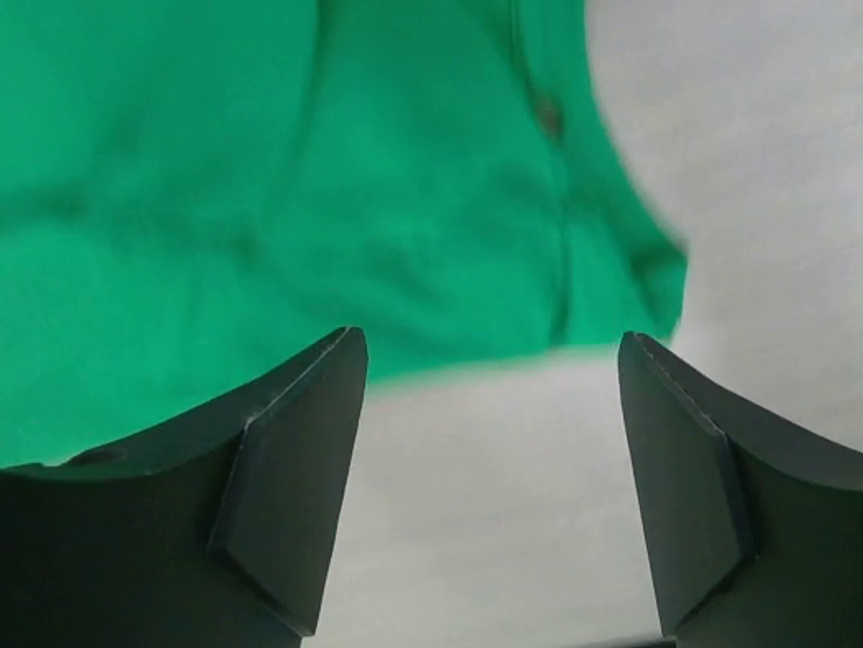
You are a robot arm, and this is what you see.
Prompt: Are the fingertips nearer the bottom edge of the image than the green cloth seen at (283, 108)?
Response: yes

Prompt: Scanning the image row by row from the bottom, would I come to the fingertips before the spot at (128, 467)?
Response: no

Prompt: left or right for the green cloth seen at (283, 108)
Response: left

